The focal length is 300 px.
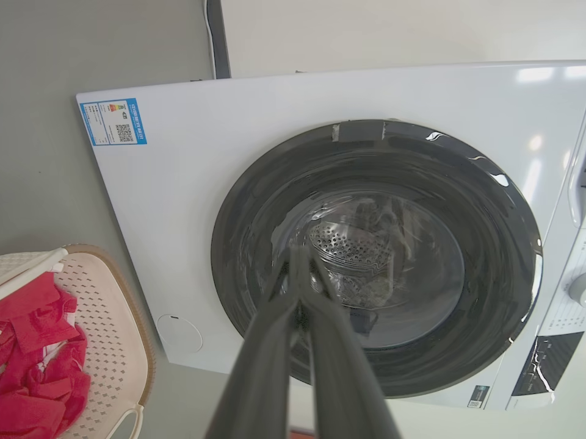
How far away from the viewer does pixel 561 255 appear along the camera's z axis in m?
0.360

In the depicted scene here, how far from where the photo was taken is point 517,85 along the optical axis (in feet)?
0.978

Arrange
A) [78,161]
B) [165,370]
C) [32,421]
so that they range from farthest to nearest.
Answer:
[165,370] > [78,161] > [32,421]

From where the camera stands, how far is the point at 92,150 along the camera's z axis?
1.528ft

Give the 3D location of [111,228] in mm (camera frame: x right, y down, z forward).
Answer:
(-300, 15, 501)

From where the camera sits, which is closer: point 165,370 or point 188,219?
point 188,219

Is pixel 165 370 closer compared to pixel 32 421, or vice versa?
pixel 32 421

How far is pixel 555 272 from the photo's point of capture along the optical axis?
1.215 ft

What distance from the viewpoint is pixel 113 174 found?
1.455ft

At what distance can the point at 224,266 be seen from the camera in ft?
1.449

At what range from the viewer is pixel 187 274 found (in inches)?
19.82

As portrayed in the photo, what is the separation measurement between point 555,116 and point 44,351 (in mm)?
658

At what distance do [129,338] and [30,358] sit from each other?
0.354ft

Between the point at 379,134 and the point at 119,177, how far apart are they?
36.7 centimetres

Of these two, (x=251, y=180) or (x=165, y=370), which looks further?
(x=165, y=370)

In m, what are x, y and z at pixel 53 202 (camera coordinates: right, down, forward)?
(-0.329, -0.024, 0.414)

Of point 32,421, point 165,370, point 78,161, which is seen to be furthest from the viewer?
point 165,370

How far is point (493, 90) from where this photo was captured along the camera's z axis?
30.7 centimetres

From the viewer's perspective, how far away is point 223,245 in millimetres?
429

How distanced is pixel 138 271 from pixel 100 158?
19.7cm

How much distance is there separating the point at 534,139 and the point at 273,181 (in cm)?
29.6

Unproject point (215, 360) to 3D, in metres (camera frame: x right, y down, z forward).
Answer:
(-0.154, 0.281, 0.588)

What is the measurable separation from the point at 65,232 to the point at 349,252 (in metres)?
0.417
